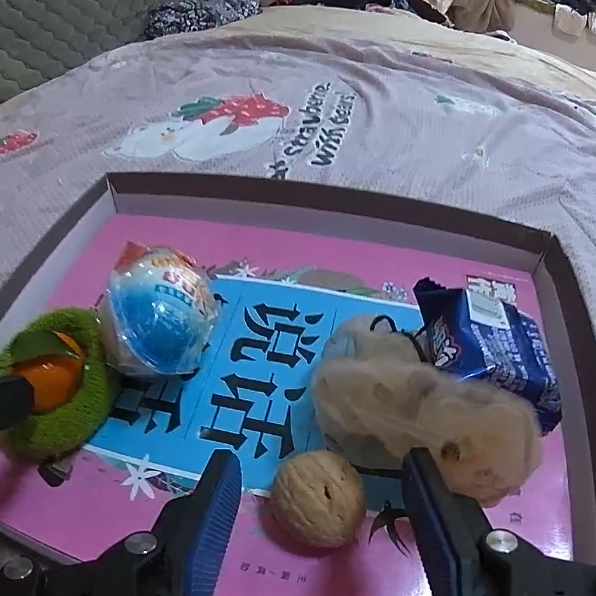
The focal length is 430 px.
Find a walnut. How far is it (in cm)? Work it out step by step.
Location: (319, 497)
Edges: (273, 480), (364, 517)
Size in the image = √((364 - 273)² + (517 - 480)²) = 98 px
Actual size ≈ 3.3 cm
Depth = focal length × actual size / size in the image = 430 × 3.3 / 98 = 14.5 cm
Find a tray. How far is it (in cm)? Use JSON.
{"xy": [552, 251], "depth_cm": 23.2}
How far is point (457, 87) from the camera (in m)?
0.48
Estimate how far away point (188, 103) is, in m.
0.39
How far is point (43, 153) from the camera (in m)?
0.33
